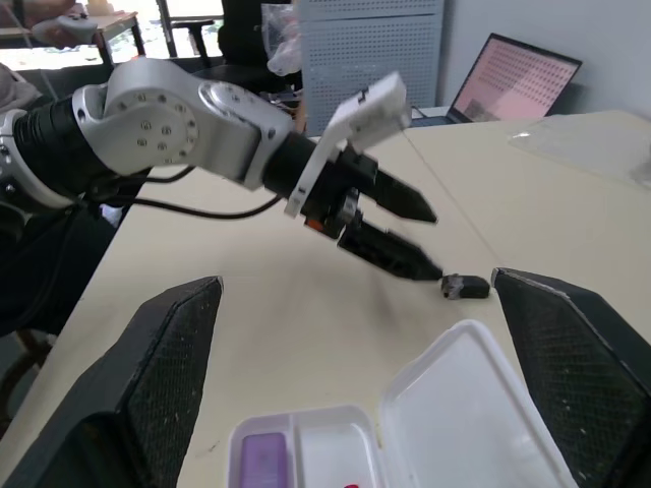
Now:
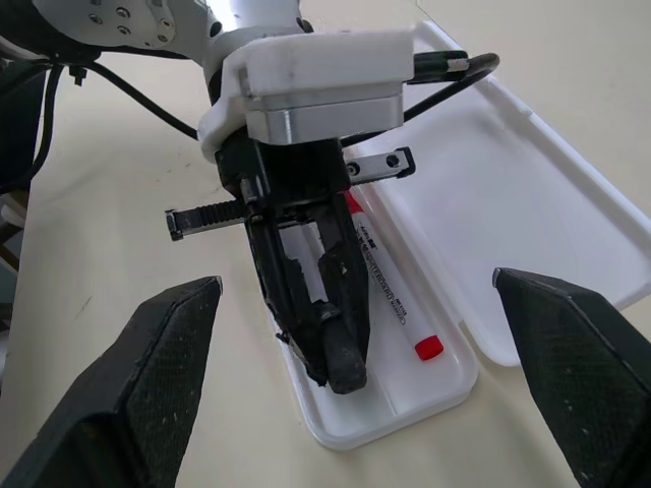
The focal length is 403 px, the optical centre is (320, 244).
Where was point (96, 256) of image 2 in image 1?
out of view
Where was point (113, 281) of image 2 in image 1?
out of view
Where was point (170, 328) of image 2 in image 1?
on the gripper
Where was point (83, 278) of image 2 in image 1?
out of view
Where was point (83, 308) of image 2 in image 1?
out of view
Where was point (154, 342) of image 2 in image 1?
on the gripper
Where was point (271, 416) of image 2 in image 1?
out of view
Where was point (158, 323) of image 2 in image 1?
on the gripper
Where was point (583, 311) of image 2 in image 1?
on the gripper
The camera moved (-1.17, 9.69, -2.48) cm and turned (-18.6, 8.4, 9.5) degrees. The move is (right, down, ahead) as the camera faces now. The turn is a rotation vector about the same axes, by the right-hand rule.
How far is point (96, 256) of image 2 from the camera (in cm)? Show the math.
Same point in image 1: out of view, so can't triangulate
Estimated depth ≈ 25.8 cm
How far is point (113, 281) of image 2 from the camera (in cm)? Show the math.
Same point in image 1: out of view, so can't triangulate
Estimated depth ≈ 24.6 cm
